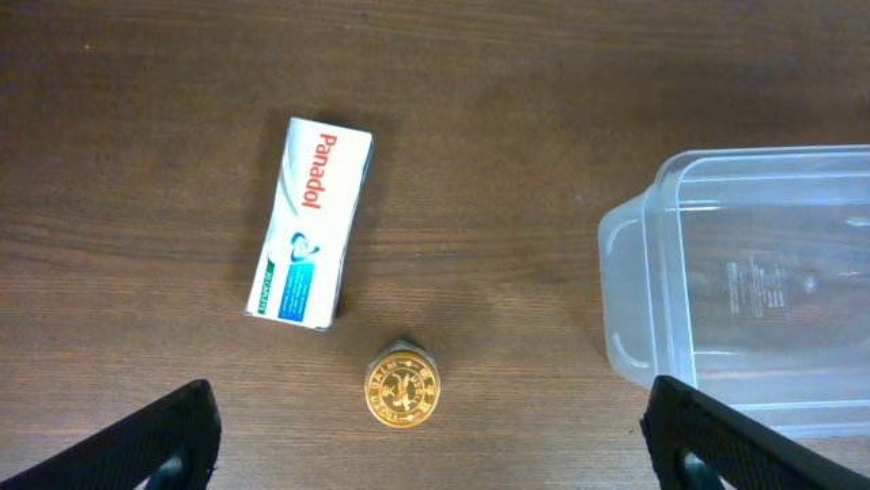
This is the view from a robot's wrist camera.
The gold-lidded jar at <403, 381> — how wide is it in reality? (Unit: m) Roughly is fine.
0.04 m
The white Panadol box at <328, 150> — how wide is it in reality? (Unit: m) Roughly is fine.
0.05 m
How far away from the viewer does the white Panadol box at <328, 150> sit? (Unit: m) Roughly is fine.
0.27 m
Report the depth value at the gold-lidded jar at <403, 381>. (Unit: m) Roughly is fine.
0.23 m
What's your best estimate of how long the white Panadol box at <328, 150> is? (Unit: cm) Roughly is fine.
12 cm
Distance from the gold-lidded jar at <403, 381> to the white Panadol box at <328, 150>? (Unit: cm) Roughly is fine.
14 cm
